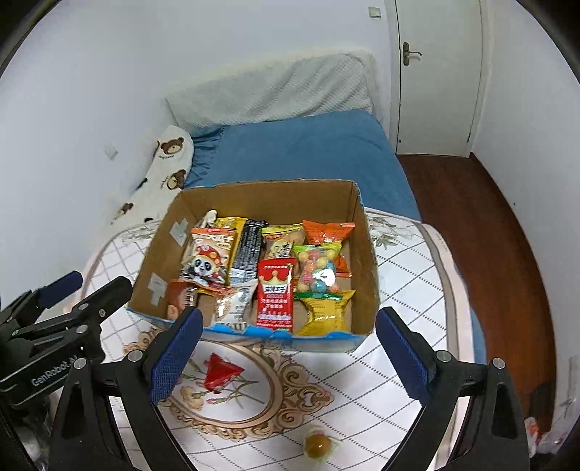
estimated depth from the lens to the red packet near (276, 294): 322 millimetres.
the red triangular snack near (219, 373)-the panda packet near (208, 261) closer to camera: The red triangular snack.
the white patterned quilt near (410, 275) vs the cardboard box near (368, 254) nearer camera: The cardboard box.
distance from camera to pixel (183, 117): 1384 millimetres.
